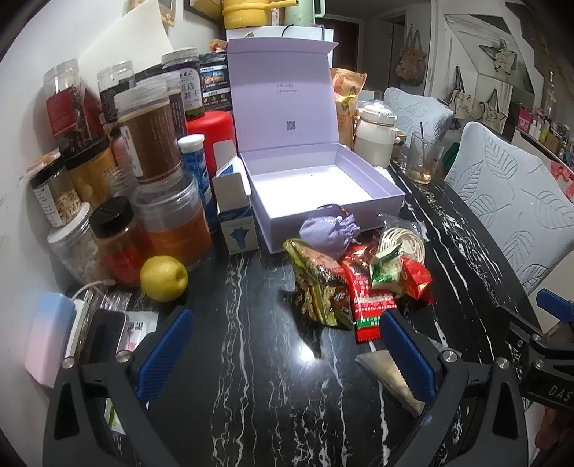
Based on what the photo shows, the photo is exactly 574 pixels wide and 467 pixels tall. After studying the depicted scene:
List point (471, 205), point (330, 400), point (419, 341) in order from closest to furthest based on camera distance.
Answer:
point (419, 341)
point (330, 400)
point (471, 205)

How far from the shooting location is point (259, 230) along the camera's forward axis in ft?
1.08

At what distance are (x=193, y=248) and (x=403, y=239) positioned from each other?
0.28m

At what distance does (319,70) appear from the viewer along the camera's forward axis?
1.295ft

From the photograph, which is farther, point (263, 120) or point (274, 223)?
point (263, 120)

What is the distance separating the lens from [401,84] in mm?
1892

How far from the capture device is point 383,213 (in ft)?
1.03

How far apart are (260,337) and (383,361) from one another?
0.421ft

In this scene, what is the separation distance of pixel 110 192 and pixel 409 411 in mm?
435

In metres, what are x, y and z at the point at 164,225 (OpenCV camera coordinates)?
(-0.134, -0.010, 0.219)

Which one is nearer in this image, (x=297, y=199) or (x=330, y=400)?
(x=330, y=400)

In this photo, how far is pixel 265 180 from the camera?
43.2 cm

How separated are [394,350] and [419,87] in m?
2.46

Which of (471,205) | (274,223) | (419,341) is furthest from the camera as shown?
(471,205)

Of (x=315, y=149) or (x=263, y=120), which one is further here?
(x=315, y=149)

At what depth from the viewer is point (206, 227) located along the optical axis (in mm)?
273

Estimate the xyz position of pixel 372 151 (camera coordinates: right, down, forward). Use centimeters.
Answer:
(19.2, -18.4, 45.5)

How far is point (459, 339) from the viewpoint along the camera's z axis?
0.634 feet

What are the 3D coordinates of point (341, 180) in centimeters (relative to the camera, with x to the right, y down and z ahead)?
(11.3, -11.0, 44.5)

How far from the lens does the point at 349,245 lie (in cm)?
30.6

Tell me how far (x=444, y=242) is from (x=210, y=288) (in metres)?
0.38

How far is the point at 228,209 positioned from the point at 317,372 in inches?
7.75

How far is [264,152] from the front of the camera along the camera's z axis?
427mm
